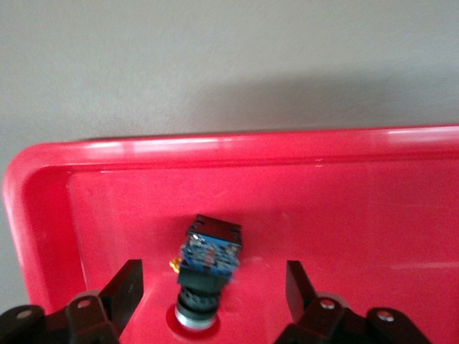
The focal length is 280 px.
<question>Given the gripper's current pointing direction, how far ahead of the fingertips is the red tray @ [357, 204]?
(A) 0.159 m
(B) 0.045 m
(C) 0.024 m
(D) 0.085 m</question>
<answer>C</answer>
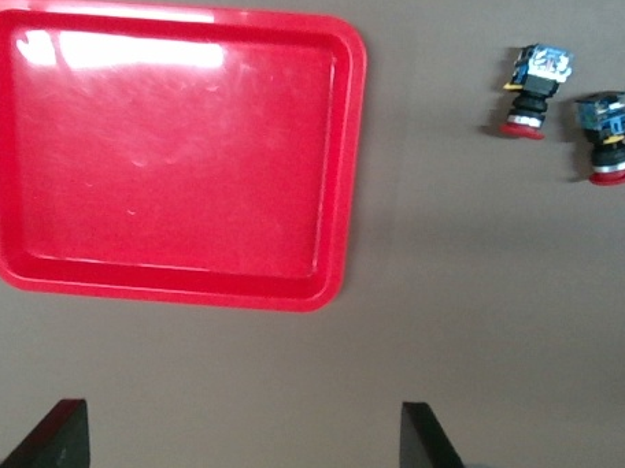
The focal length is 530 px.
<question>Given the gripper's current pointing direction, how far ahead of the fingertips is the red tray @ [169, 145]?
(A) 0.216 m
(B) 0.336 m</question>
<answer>B</answer>
